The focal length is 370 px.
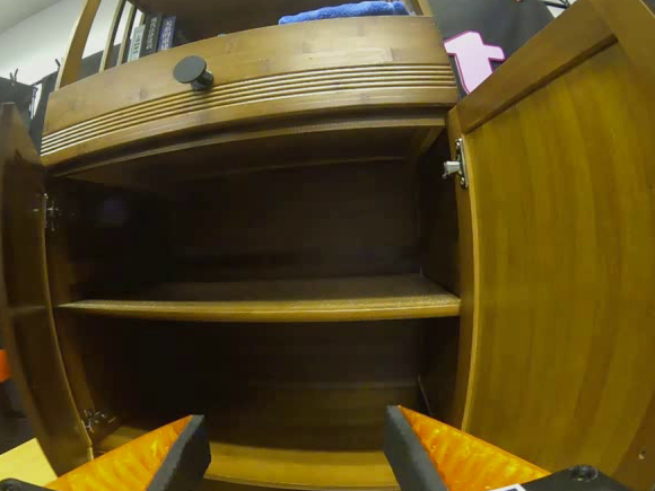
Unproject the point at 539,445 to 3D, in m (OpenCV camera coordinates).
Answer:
(0.151, 0.149, 0.178)

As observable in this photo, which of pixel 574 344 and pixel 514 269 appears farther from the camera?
pixel 514 269

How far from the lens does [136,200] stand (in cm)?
66.0

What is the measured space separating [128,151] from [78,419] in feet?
1.50

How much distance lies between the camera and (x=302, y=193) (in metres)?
0.77

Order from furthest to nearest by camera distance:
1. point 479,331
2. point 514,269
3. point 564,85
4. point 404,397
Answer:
point 404,397, point 479,331, point 514,269, point 564,85

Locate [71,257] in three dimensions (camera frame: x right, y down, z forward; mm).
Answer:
(-392, 17, 455)

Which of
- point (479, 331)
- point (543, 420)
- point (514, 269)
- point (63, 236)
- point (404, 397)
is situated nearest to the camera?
point (543, 420)

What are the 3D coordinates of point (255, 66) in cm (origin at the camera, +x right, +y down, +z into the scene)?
(-7.5, -23.3, 35.8)

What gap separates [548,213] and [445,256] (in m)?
0.26

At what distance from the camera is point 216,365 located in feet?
2.62

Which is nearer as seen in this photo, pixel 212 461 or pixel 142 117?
pixel 142 117

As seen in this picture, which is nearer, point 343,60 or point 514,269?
point 514,269

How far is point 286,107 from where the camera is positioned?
1.149ft

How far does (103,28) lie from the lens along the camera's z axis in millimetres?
977

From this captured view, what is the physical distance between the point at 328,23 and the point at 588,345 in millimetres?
435

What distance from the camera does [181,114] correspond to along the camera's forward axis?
0.36 meters

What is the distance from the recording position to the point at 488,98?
0.801ft

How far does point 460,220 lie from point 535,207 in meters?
0.15

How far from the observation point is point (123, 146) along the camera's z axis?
0.38m

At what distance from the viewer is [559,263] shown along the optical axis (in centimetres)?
18.6

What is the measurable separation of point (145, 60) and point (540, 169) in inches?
18.36

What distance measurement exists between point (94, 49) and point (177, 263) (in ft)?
3.47
